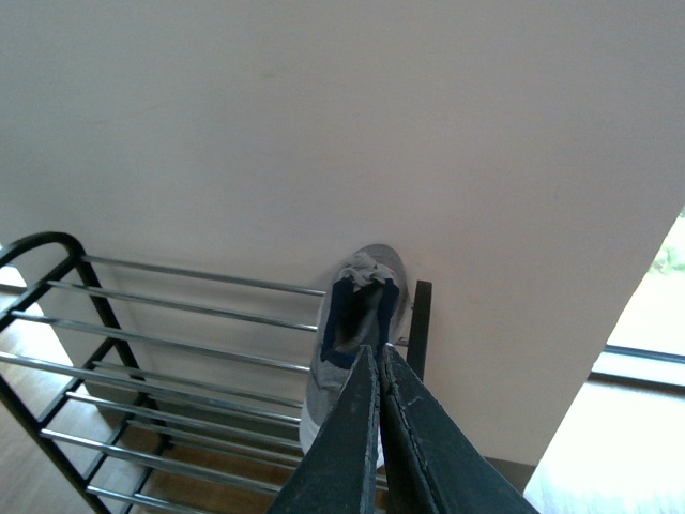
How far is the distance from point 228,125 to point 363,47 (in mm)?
167

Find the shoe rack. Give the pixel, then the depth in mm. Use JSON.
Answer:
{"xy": [78, 251], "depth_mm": 565}

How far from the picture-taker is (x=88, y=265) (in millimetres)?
587

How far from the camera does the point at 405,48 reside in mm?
392

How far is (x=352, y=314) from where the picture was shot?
1.359ft

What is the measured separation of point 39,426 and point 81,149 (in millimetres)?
407

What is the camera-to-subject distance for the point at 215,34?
41.3 cm

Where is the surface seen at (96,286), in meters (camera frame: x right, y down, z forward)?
(-0.350, 0.035, 0.602)

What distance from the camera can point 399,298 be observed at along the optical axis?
0.445 m

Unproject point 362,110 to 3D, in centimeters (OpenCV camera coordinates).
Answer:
(2.0, -15.3, 43.0)

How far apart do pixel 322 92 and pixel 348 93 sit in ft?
0.086

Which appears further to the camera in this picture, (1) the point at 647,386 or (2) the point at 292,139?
(1) the point at 647,386

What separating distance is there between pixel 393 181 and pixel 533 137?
145 millimetres

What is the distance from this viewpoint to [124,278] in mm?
616

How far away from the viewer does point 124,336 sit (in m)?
0.597

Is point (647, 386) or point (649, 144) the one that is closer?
point (649, 144)

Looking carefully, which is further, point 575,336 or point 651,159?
point 575,336

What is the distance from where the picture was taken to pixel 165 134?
1.588ft
